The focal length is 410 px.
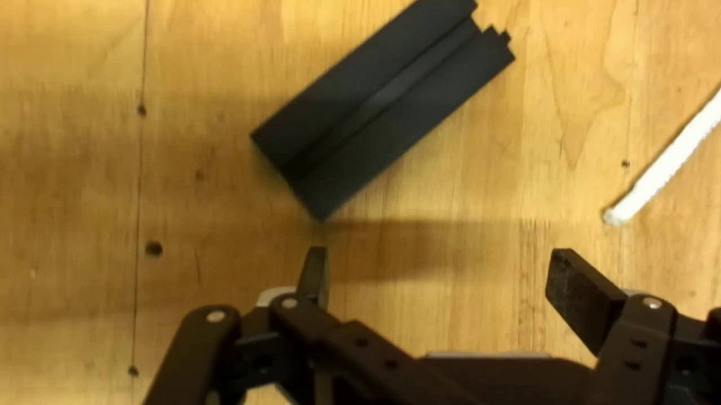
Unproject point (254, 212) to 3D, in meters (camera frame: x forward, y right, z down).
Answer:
(0.246, -0.064, 0.005)

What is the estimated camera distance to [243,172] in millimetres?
244

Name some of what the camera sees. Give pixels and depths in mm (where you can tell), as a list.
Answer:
- wooden tabletop (479, 168): 263 mm
- white cord (664, 163)
- grooved black bar (382, 103): 243 mm

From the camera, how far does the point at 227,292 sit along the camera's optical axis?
0.805 feet

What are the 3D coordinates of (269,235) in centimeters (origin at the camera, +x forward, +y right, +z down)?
(24.8, -5.6, 1.8)

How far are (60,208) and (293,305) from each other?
19.3 centimetres

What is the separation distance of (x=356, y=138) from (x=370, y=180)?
0.03 m

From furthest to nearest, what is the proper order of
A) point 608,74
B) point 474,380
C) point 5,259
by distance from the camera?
point 608,74, point 5,259, point 474,380

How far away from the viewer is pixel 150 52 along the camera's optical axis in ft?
0.77

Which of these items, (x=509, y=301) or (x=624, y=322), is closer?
(x=624, y=322)

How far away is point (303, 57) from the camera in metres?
0.25

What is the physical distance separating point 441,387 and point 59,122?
0.830 ft

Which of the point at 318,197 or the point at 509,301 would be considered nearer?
the point at 318,197

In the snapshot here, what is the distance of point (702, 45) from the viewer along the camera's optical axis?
281 millimetres

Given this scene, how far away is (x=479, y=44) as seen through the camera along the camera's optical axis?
24.7 centimetres

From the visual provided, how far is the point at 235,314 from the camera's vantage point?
0.358ft

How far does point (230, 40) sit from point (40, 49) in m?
0.10

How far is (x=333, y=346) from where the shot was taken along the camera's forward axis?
90 millimetres
